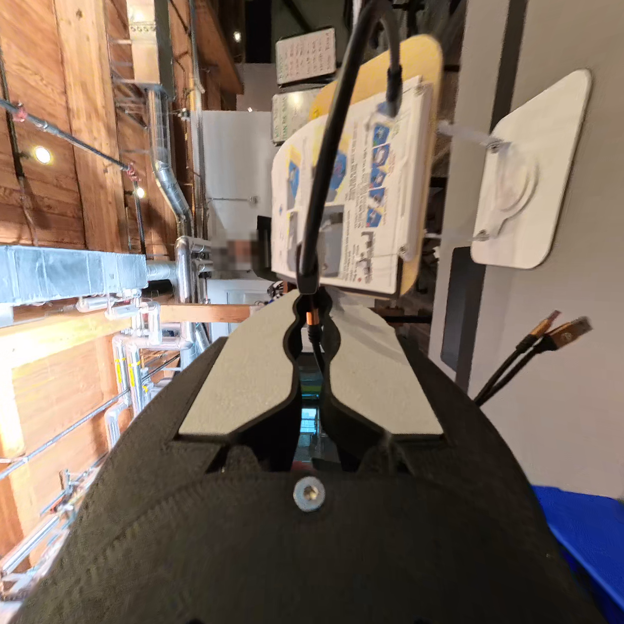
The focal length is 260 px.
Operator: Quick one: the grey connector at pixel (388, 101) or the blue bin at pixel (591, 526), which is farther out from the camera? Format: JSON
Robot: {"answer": "blue bin"}
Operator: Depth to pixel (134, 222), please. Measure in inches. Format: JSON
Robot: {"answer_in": 139.3}
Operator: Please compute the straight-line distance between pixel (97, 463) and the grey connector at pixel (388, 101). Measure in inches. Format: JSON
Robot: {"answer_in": 166.2}
